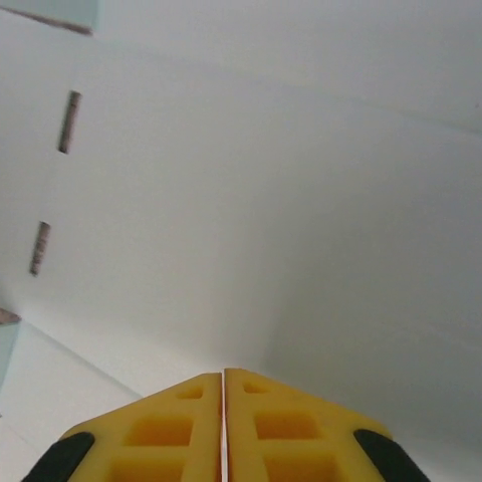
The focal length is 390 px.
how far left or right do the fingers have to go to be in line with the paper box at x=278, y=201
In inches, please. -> right: 0.6 in
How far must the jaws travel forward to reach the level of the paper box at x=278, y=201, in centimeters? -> around 2.8 cm
